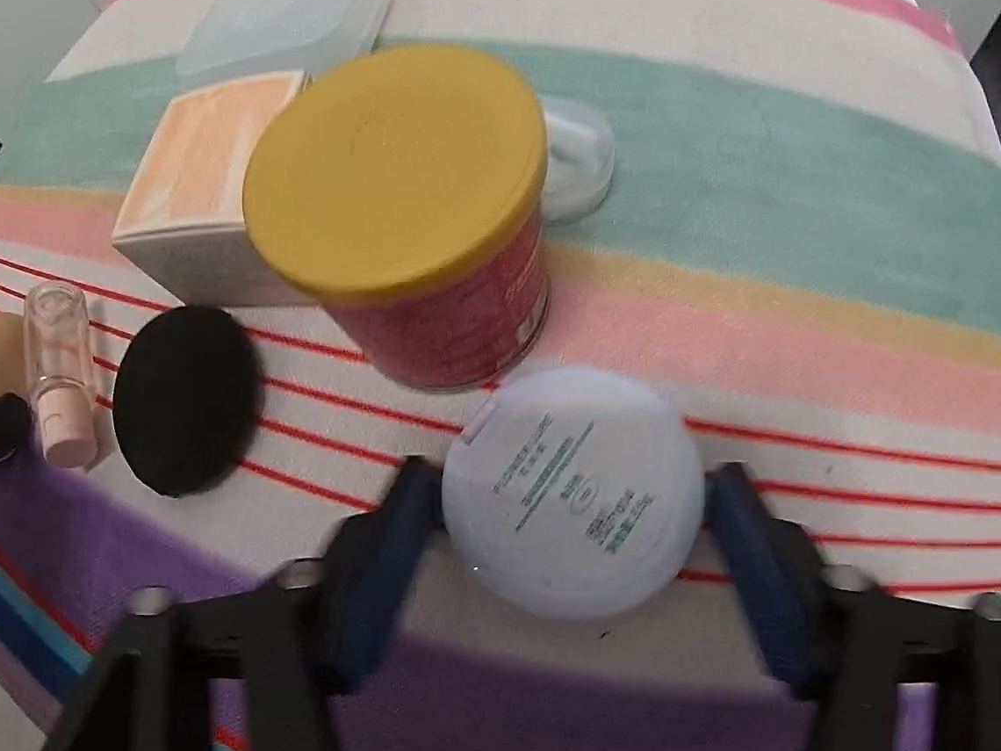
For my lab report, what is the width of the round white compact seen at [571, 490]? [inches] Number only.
2.2
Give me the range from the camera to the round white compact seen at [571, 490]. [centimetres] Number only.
10.7
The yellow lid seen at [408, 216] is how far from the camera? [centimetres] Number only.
8.0
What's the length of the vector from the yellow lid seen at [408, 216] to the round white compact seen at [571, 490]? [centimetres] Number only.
6.2
